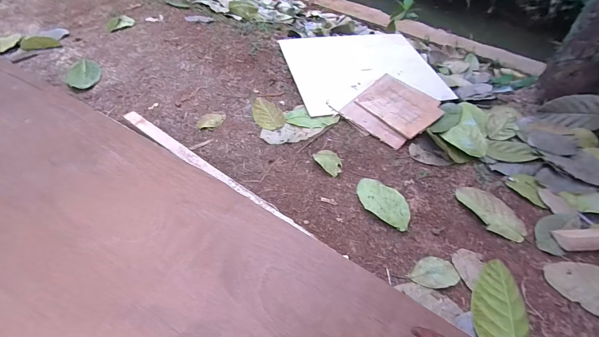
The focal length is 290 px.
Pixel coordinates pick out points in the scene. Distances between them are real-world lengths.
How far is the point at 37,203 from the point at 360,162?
0.83 meters

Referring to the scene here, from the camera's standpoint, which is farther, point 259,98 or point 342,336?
point 259,98

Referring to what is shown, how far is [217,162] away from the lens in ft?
2.89

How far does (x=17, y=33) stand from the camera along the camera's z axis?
1.33 meters

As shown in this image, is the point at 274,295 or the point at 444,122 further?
the point at 444,122

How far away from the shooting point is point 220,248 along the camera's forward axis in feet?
2.02

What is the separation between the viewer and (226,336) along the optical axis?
514 millimetres

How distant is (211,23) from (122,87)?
0.61 m

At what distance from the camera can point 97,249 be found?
0.60 meters

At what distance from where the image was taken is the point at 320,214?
2.572ft

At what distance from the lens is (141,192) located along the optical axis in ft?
2.27

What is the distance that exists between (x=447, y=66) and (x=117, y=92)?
1.50 meters

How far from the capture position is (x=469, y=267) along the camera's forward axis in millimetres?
700

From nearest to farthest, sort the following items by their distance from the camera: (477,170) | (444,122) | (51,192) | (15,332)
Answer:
1. (15,332)
2. (51,192)
3. (477,170)
4. (444,122)

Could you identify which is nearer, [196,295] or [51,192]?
[196,295]

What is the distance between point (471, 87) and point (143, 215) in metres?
1.33

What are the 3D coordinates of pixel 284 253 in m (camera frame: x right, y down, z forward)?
(-0.032, 0.180, 0.620)

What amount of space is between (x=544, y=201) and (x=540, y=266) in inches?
8.63

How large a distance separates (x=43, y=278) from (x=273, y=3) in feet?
8.65

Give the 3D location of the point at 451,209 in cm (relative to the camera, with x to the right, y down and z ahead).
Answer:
(42.1, 11.3, 81.2)

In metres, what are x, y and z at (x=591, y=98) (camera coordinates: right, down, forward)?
(0.993, -0.237, 1.000)

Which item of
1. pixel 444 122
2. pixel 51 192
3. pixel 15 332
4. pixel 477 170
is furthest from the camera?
pixel 444 122

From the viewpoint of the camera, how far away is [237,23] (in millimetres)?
1524
